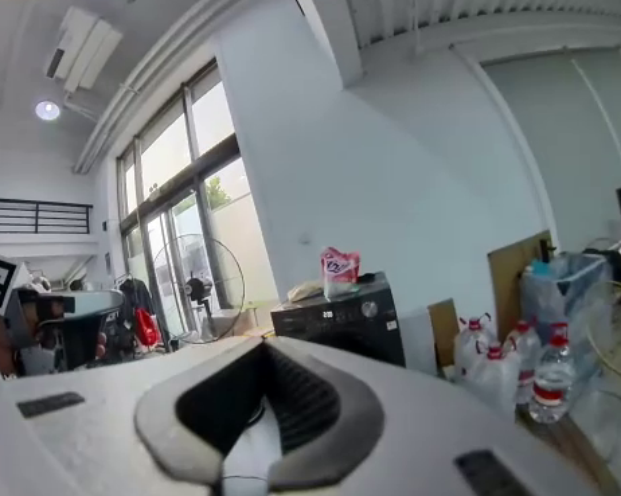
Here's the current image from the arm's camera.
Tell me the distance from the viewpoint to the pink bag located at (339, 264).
3 ft
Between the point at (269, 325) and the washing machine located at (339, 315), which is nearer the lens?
The washing machine located at (339, 315)
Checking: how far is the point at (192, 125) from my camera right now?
8 ft
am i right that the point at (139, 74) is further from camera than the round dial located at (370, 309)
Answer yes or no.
Yes
